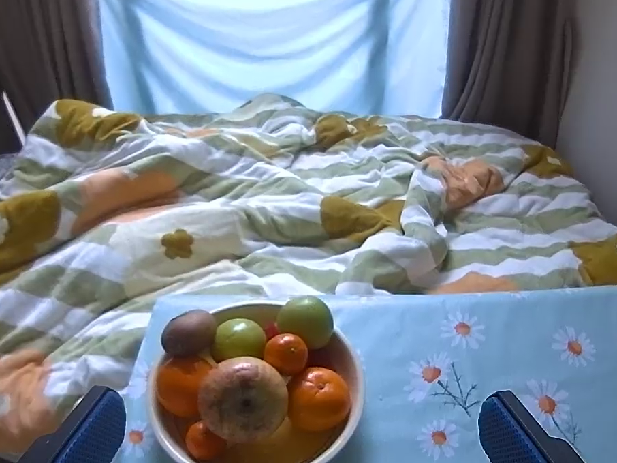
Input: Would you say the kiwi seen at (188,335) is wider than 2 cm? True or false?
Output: true
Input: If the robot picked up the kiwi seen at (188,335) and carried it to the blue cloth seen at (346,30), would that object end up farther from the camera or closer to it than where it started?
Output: farther
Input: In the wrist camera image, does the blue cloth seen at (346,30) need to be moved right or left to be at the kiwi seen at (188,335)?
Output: left
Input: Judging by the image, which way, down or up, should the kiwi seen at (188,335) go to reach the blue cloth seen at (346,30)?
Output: up
